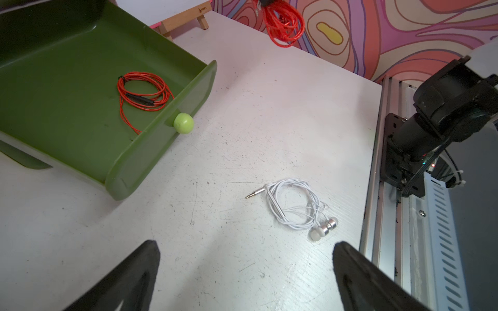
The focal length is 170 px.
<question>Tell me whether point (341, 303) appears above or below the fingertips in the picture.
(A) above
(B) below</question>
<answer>B</answer>
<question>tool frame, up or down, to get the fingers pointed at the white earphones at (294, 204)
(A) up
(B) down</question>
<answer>B</answer>
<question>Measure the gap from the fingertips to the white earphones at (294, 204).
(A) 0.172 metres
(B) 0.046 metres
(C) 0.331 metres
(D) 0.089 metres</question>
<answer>A</answer>
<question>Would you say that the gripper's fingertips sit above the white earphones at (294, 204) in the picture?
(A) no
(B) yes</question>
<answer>A</answer>
